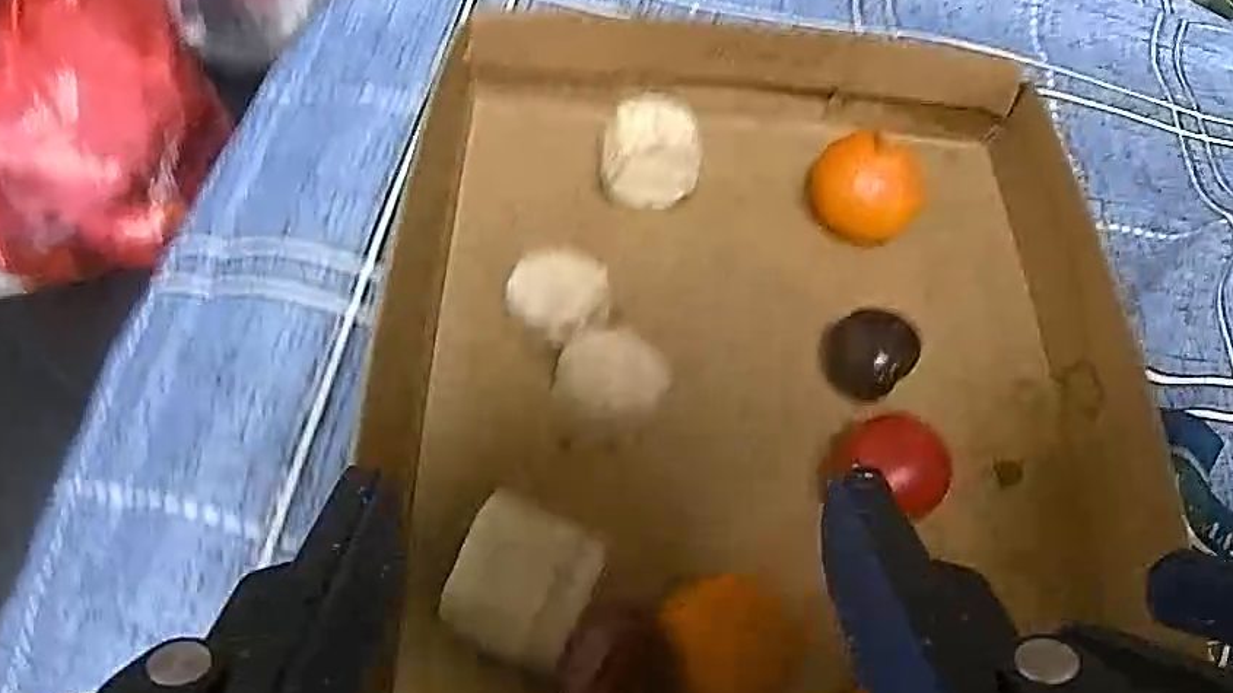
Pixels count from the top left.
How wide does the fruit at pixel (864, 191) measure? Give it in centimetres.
3.7
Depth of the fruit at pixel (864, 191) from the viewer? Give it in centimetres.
27.0
